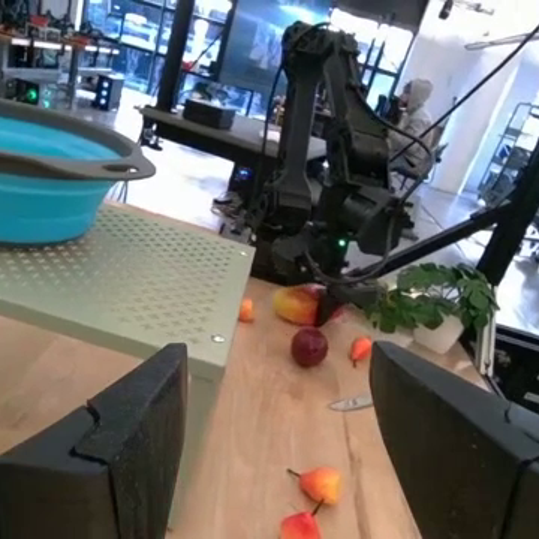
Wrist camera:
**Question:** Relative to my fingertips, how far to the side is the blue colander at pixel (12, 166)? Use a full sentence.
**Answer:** To line the gripper up with the blue colander at pixel (12, 166), it needs to move 0.145 m left.

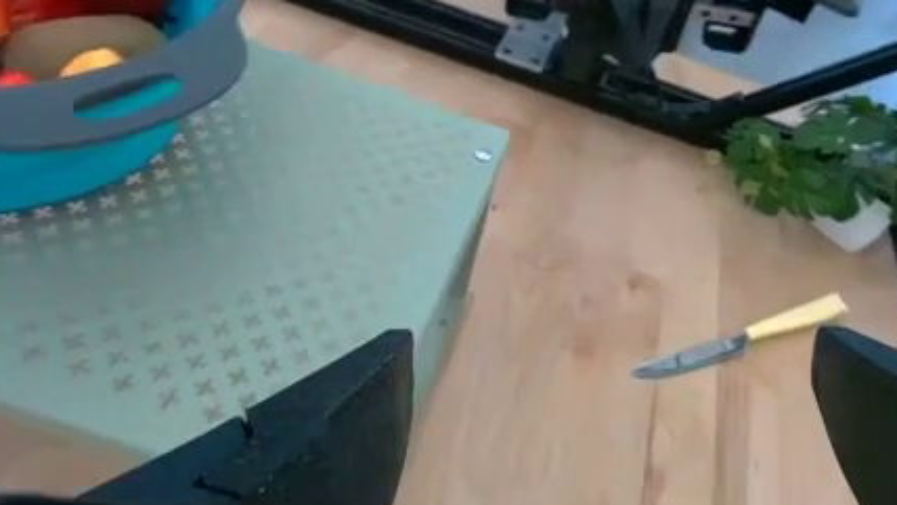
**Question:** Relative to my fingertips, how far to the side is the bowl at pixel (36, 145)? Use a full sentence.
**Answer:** To line the gripper up with the bowl at pixel (36, 145), it needs to move 0.154 m left.

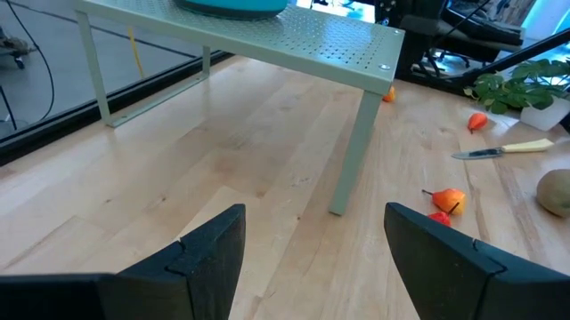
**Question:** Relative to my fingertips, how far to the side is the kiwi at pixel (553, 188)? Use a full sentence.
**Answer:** To line the gripper up with the kiwi at pixel (553, 188), it needs to move 0.315 m right.

